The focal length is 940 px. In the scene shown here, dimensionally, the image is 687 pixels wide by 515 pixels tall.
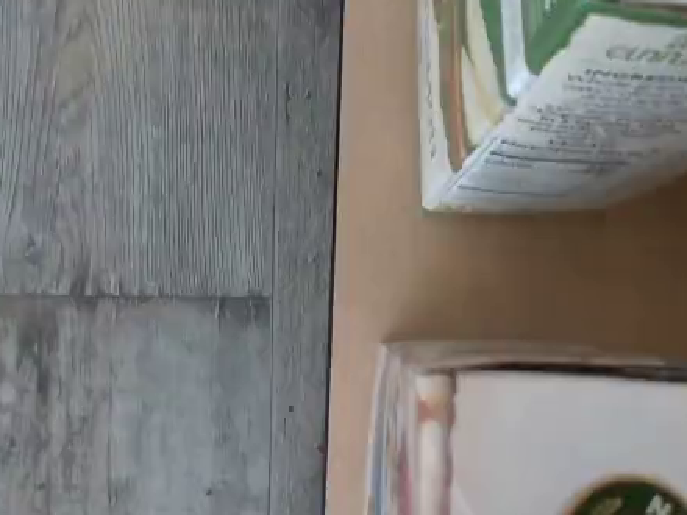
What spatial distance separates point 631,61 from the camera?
14.0cm

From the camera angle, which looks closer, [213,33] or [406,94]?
[406,94]

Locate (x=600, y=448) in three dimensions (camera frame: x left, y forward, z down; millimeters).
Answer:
(-31, 113, 23)

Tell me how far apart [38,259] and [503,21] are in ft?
0.932

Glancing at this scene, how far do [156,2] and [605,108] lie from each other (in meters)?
0.289

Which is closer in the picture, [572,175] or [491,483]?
[491,483]

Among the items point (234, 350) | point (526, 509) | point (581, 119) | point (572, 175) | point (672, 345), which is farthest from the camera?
point (234, 350)

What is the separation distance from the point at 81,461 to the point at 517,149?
260 millimetres

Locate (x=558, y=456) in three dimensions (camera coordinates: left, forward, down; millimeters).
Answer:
(-26, 113, 24)

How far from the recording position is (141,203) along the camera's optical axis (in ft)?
1.328

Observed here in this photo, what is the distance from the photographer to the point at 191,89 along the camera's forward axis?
410mm

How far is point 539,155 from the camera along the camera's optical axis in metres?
0.211

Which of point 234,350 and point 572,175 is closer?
point 572,175

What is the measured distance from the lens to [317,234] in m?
0.402

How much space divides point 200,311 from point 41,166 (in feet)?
0.298

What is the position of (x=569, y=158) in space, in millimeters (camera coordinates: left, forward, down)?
(-52, 213, -23)

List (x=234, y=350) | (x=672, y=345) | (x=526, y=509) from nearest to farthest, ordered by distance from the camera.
(x=526, y=509) < (x=672, y=345) < (x=234, y=350)

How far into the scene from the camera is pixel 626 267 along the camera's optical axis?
0.319 metres

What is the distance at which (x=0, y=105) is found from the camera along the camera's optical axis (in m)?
0.409

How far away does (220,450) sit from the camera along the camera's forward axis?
39.4 centimetres

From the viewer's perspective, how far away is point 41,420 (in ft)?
1.298

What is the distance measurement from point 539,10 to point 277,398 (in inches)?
10.90

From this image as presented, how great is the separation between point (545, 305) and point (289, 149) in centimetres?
14.3
